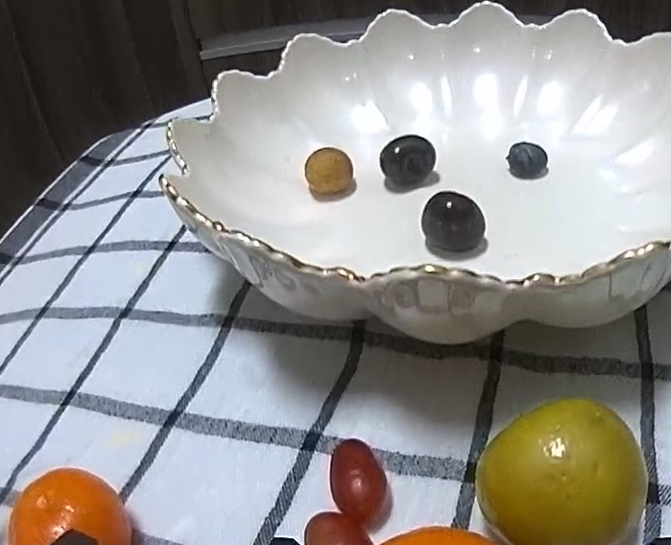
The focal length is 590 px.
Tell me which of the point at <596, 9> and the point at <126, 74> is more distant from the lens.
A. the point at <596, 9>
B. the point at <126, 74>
B.

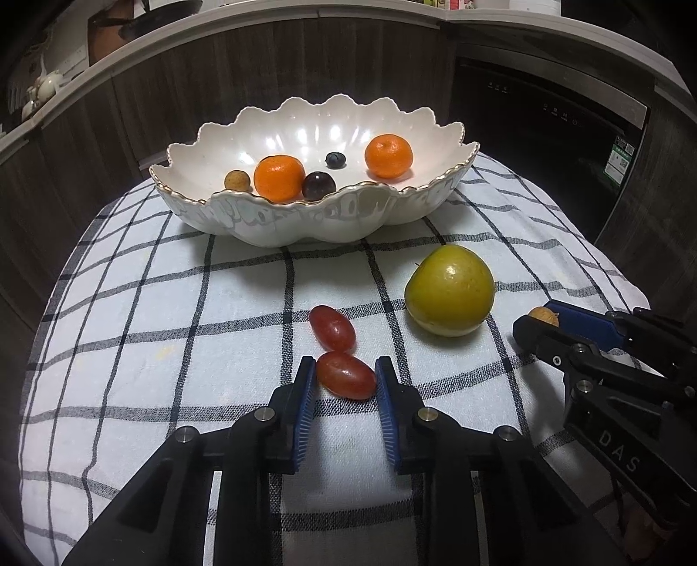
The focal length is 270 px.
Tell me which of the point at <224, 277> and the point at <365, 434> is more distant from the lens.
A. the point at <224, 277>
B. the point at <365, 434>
A.

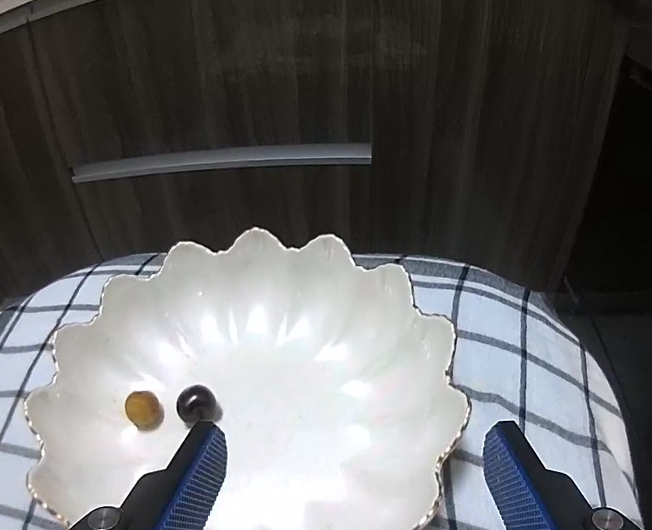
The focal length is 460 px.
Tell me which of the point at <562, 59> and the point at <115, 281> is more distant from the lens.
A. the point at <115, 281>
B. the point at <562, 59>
B.

